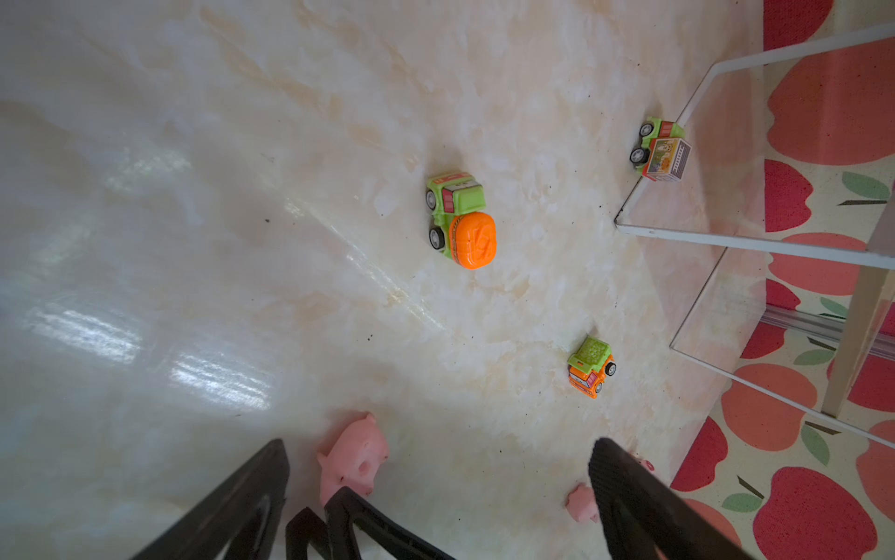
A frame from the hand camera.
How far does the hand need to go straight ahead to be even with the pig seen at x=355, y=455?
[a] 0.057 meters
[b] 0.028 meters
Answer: a
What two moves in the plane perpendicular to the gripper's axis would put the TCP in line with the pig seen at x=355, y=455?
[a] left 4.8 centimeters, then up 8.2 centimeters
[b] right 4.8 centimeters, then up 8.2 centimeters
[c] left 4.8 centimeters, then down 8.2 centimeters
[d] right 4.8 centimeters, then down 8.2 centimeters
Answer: c
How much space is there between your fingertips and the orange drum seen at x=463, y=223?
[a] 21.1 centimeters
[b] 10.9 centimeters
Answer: b
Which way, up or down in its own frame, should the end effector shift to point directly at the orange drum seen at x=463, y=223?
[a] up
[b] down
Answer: a
